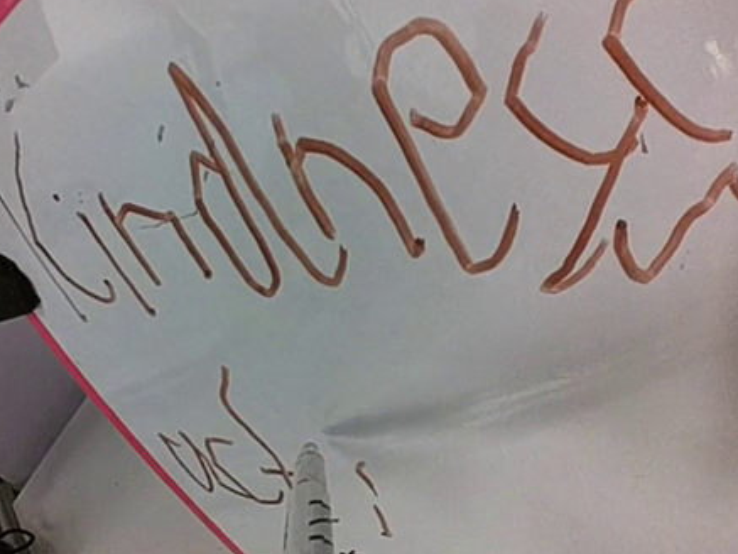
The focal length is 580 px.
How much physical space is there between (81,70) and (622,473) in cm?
17.4

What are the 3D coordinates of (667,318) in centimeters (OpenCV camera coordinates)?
(6.4, 0.8, 11.3)

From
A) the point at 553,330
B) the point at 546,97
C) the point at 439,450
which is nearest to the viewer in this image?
the point at 546,97

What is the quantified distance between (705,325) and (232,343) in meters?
0.123

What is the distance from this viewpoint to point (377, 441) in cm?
16.6

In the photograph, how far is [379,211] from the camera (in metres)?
0.122

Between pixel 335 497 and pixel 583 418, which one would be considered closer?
pixel 583 418

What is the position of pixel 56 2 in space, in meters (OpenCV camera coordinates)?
(-0.074, -0.067, 0.116)

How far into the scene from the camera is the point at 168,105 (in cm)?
12.4

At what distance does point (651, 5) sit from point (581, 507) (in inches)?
5.23

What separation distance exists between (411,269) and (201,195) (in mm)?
53

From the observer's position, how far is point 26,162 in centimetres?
15.0

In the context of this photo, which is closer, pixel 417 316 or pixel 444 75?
pixel 444 75

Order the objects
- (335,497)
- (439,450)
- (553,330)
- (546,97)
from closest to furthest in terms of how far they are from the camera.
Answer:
(546,97) < (553,330) < (439,450) < (335,497)

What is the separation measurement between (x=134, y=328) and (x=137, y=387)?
0.032 meters

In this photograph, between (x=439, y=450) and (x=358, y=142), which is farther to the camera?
(x=439, y=450)

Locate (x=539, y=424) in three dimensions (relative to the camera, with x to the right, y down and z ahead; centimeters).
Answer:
(4.4, 3.7, 14.1)

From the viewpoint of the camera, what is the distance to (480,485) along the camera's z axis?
16.3 centimetres

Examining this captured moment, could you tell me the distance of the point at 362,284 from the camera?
135 millimetres

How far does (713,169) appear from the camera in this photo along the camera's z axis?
9.3 centimetres

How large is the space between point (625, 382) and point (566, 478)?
0.039 meters

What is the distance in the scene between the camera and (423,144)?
0.363 feet

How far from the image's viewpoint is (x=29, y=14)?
11.9 cm
